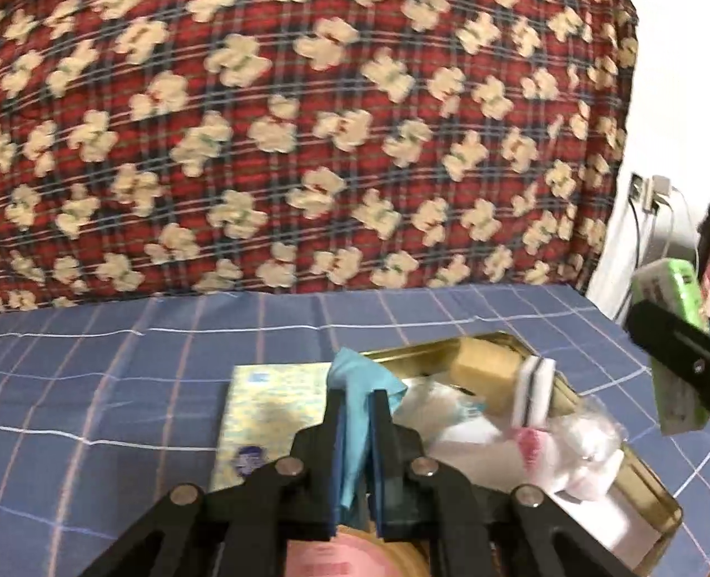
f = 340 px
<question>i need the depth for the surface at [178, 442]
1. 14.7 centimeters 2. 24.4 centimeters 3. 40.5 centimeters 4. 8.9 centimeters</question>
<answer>2</answer>
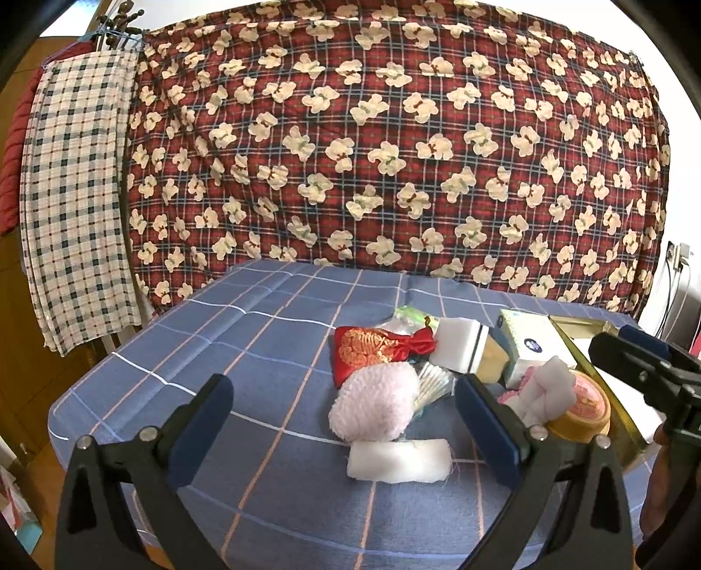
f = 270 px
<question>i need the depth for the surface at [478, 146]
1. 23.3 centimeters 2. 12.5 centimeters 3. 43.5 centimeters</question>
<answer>3</answer>
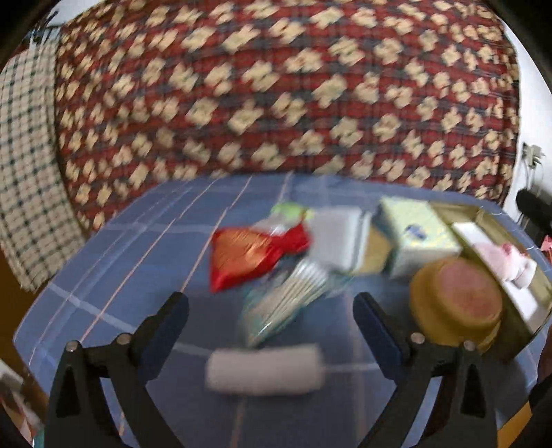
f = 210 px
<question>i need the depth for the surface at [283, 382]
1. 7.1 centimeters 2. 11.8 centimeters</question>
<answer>2</answer>
